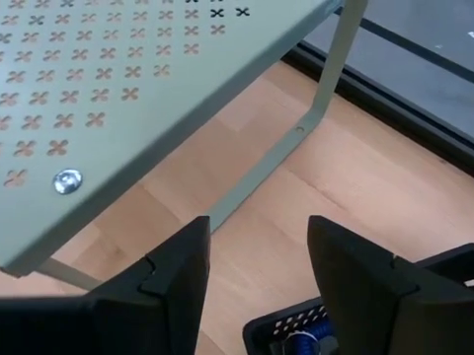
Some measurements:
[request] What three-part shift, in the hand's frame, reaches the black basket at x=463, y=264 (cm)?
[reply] 13.5 to the right / 6.7 down / 7.3 forward
